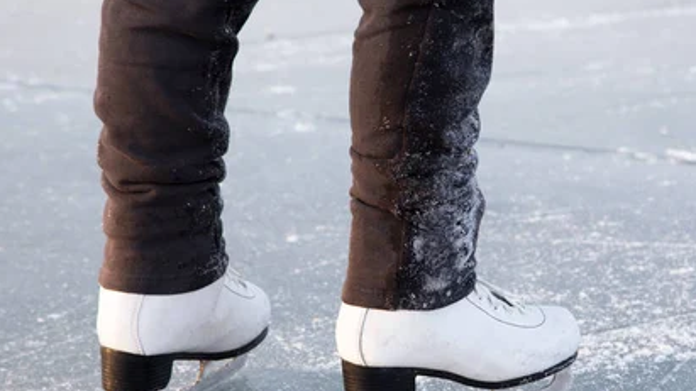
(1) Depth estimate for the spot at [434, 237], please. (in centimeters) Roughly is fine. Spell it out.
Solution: two hundred four centimetres
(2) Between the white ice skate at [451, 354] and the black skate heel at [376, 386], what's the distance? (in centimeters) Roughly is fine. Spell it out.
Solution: nine centimetres
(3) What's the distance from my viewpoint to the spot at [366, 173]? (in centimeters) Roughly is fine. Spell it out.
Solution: two hundred two centimetres
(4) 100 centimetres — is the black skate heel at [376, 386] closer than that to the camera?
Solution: no
